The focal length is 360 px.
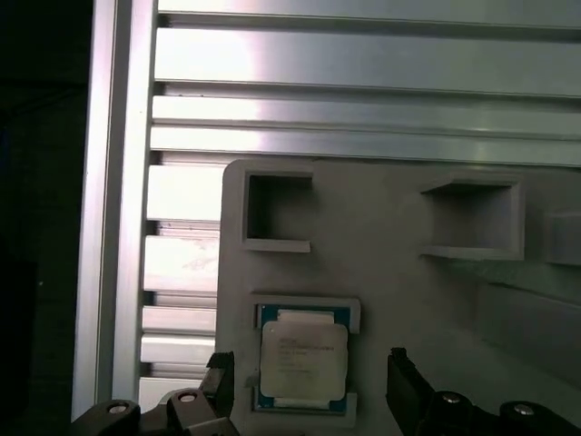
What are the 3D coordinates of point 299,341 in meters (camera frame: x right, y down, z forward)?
(0.005, 0.059, 0.179)

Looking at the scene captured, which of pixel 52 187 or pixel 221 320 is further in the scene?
pixel 52 187

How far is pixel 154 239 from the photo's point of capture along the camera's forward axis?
8.02 inches

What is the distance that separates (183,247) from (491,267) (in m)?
0.17

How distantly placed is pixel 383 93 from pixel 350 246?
0.296ft

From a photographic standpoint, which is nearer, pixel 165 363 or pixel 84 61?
pixel 165 363

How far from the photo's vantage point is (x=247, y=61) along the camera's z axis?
0.21 m

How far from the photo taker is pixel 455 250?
0.16 metres

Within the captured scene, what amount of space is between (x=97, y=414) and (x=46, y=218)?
115.1cm

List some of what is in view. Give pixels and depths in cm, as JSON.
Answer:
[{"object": "cpu", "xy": [304, 361], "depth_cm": 17.9}]

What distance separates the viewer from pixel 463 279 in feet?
0.64

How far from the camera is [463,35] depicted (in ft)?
0.68

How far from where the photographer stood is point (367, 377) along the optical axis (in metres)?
0.19

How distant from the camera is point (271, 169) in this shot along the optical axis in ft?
0.53

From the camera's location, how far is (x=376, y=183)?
197 mm

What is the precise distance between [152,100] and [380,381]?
7.99 inches

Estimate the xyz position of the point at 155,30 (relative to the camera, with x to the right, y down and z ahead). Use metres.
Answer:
(-0.077, -0.111, 0.207)

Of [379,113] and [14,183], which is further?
[14,183]
